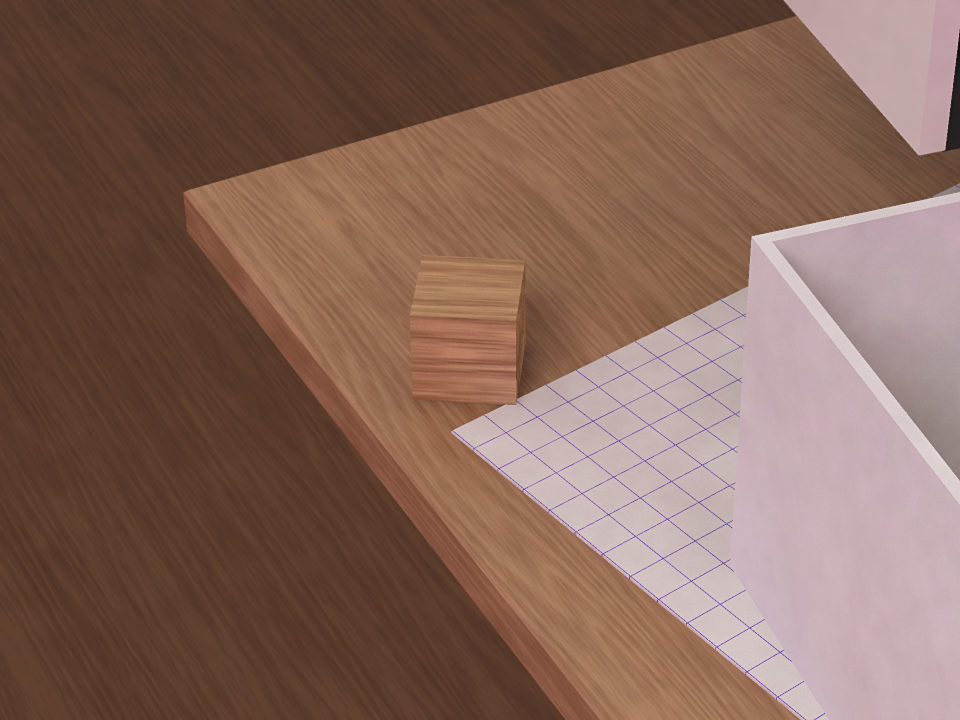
Q: How far is the cube at pixel (x=468, y=330) away from the point at (x=359, y=691)? Round it.
A: 87 centimetres
Q: distance camera the cube at pixel (x=468, y=330)
Round it.
A: 111 centimetres
Q: What's the camera depth reading for the point at (x=781, y=640)? Round it.
A: 100 centimetres
